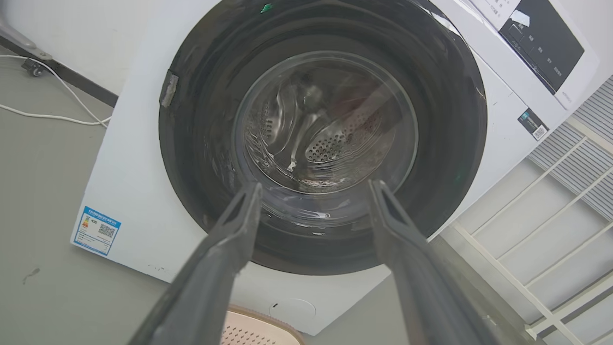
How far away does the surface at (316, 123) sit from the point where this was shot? 18.4 inches.
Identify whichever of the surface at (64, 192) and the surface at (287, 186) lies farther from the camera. The surface at (64, 192).
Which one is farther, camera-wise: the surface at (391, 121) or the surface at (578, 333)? The surface at (578, 333).
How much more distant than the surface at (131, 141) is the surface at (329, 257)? 2.6 inches.
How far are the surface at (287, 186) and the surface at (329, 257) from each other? 6.2 inches.
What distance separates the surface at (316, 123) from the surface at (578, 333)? 79.4 inches.
